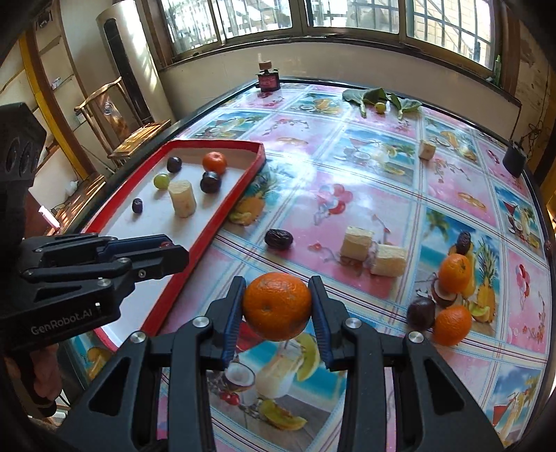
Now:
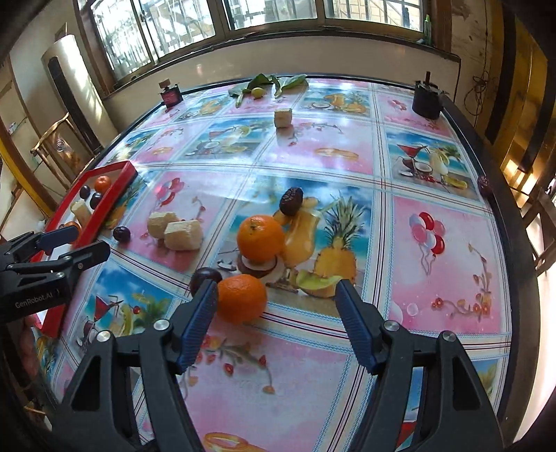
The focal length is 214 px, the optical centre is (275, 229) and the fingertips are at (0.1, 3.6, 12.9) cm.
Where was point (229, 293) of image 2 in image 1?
[457, 322]
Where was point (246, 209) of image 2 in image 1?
[427, 241]
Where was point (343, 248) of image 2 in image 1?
[489, 286]
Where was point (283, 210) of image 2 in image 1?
[460, 250]
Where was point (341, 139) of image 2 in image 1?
[470, 186]
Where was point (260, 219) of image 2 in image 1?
[465, 260]
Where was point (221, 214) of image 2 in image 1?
[407, 240]
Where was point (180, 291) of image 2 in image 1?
[384, 318]
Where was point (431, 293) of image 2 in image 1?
[522, 322]
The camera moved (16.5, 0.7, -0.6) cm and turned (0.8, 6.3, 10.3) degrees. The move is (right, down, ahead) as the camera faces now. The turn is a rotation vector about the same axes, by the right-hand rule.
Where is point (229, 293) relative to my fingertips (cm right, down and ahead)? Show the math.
Same point in image 1: (457, 322)
Lens distortion: too large to triangulate
Estimated depth ≈ 12.4 cm
Right of the camera ≈ -2.8 cm
Down from the camera ≈ 3.9 cm
From the fingertips = (right, down, depth) - fingertips = (-2.8, 3.9, 12.4) - (0.1, 3.6, 12.9) = (-2.9, 0.3, -0.5) cm
Between the fingers? maybe
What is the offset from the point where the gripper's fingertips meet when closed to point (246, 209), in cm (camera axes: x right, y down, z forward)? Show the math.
Same point in image 1: (427, 241)
Lens distortion: too large to triangulate
Estimated depth ≈ 20.2 cm
Right of the camera = (x - centre x) · depth / focal length = (246 - 275) · 20.2 / 214 = -2.7 cm
Down from the camera = (y - centre y) · depth / focal length = (209 - 229) · 20.2 / 214 = -1.9 cm
From the fingertips = (right, down, depth) - fingertips = (-2.7, -1.9, 20.2) - (0.1, 3.6, 12.9) = (-2.8, -5.5, 7.3) cm
Between the fingers? no
